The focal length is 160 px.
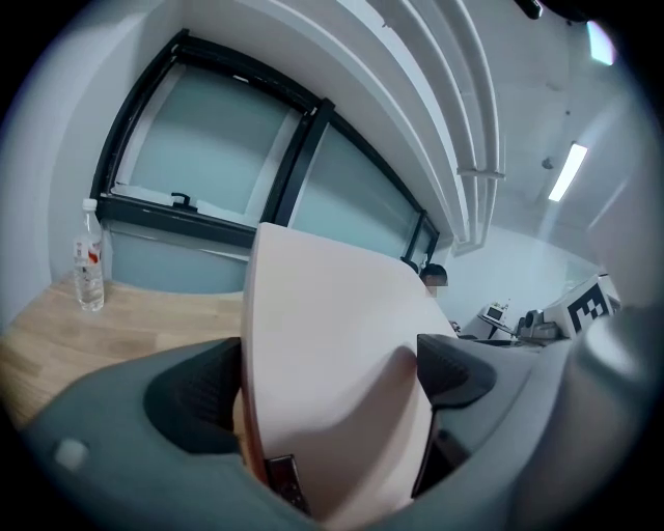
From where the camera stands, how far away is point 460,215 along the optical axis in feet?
5.895

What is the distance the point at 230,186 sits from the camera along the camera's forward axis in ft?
2.143

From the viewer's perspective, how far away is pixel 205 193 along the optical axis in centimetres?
59.5

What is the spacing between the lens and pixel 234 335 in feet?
1.026

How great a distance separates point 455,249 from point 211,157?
3889mm

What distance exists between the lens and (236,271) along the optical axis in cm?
79.7

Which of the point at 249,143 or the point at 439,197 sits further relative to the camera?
the point at 439,197

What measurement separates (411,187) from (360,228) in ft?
2.427

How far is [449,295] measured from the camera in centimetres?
279.8

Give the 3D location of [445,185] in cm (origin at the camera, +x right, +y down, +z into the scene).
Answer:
(121.6, -82.4, 134.2)

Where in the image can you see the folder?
[332,312]

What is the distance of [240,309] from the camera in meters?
0.415

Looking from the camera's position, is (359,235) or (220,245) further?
(359,235)

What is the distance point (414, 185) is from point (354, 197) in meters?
0.701

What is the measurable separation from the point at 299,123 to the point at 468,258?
3.630 metres

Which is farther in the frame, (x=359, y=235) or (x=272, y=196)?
(x=359, y=235)

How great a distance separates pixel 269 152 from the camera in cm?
69.8

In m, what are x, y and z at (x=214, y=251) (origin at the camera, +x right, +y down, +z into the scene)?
(-0.595, -0.058, 0.695)
